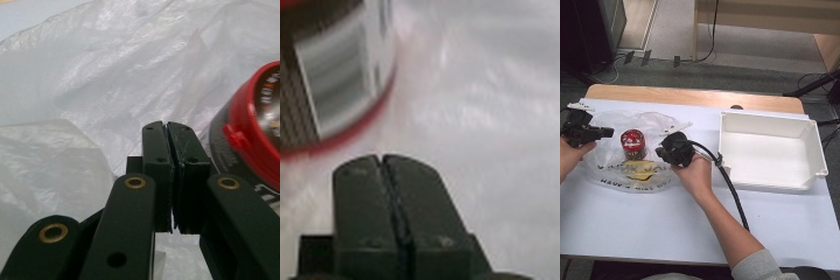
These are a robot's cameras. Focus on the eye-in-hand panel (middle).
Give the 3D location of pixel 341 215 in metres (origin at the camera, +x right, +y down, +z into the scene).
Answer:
(-0.012, 0.012, 0.088)

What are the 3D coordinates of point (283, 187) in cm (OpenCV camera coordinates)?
(-3.7, 1.3, 15.1)

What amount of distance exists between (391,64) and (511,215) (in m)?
0.05

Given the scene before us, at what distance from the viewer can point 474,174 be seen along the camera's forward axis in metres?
0.15

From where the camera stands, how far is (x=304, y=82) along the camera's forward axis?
5.13 inches

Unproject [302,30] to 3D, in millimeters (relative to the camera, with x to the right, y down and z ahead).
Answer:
(-25, -23, 118)

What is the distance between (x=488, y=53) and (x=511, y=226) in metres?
0.06

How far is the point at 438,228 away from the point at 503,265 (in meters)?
0.05

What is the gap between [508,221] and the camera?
0.14 metres

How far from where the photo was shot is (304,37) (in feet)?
0.39

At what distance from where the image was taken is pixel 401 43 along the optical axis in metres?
0.18

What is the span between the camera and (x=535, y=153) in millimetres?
154

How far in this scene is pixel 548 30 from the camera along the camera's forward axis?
0.604ft

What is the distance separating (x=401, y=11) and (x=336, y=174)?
9.7 cm

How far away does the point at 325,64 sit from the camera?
0.13m

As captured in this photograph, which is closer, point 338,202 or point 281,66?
point 338,202

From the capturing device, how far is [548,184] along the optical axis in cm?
14.8

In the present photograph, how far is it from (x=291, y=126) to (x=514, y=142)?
59 millimetres

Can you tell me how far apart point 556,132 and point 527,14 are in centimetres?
4.7
